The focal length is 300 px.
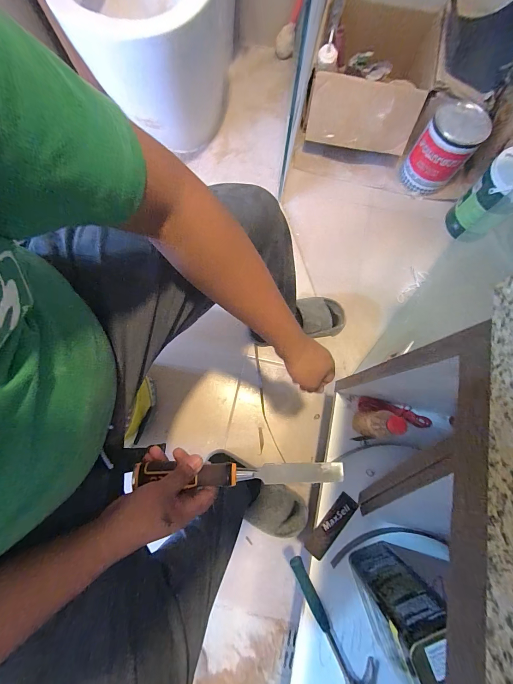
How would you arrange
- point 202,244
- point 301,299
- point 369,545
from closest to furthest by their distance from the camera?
point 202,244
point 369,545
point 301,299

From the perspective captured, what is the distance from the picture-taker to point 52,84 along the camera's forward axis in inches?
6.99

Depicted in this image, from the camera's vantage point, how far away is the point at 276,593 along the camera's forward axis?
70.0 centimetres

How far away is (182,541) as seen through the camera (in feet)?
1.67

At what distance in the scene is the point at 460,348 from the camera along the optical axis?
0.934 feet

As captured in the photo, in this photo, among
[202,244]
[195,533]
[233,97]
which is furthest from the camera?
[233,97]

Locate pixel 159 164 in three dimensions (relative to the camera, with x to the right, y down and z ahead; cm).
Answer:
(-8.6, -15.7, 26.3)

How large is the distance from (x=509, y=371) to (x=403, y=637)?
1.371ft

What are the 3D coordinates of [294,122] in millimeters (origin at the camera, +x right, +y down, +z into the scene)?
(89, -520, 704)

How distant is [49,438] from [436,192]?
4.138ft

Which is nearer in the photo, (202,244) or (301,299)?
(202,244)

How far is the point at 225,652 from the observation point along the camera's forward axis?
69.3 cm

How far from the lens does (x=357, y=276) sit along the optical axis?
96.3 cm

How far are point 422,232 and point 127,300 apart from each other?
99.0cm

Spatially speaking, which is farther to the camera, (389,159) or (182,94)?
(182,94)

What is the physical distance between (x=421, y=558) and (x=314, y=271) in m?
0.79

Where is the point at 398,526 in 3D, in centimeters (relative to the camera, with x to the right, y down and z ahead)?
(28.9, 37.6, 60.4)

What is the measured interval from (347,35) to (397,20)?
0.16m

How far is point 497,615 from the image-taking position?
160 mm

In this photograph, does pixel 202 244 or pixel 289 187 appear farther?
pixel 289 187

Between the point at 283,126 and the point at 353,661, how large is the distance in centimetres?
142.8

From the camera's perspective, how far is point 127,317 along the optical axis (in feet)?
1.28

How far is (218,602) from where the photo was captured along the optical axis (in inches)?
27.47
